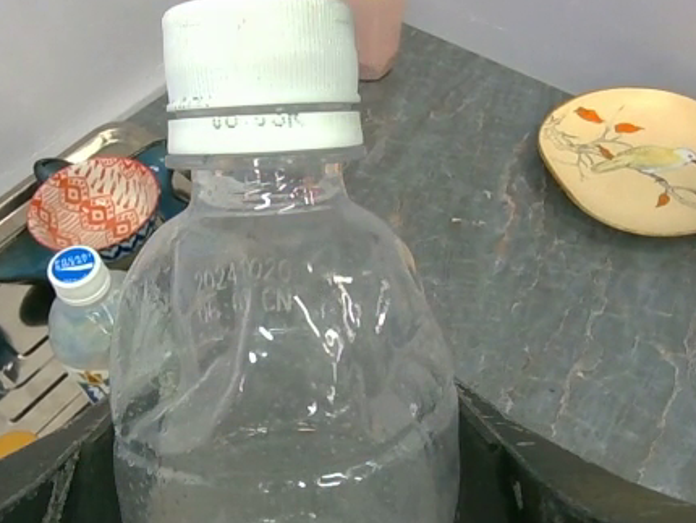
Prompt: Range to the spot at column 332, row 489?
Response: about 8.4 centimetres

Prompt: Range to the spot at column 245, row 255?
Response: about 9.0 centimetres

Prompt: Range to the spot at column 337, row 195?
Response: about 10.0 centimetres

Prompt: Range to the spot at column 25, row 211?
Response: about 63.7 centimetres

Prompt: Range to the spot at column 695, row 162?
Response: about 64.6 centimetres

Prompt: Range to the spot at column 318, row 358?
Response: about 8.6 centimetres

